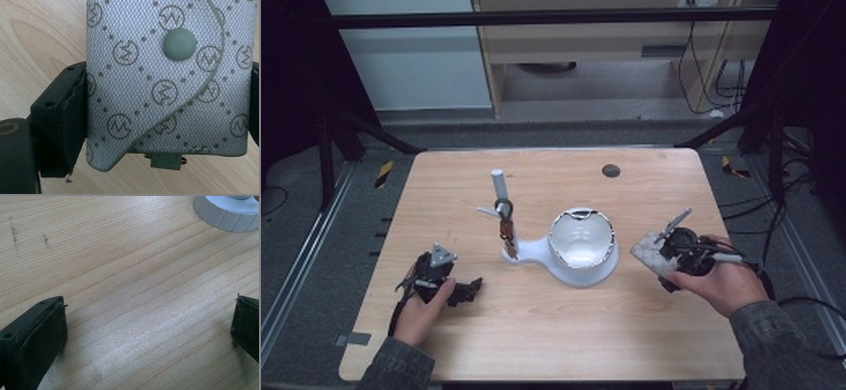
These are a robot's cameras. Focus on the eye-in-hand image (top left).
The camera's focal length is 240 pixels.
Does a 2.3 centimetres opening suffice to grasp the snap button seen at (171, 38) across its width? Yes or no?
Yes
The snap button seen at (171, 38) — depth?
7.8 centimetres
